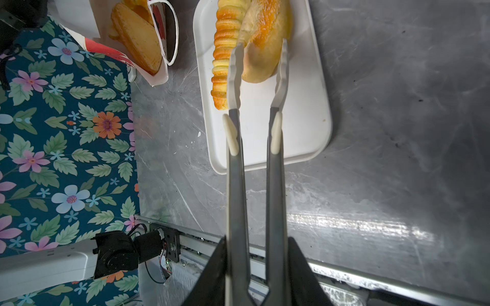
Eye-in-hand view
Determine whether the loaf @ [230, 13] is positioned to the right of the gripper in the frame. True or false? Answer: false
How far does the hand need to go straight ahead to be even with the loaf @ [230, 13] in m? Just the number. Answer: 0.234
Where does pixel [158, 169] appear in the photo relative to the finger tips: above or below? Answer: above
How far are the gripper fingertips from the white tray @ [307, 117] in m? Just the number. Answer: 0.146
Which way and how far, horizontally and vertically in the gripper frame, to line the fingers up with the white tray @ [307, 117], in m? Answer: 0.061 right; 0.028 up
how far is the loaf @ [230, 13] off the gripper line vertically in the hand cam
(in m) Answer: 0.138 up
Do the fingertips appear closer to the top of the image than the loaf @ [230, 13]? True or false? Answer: false
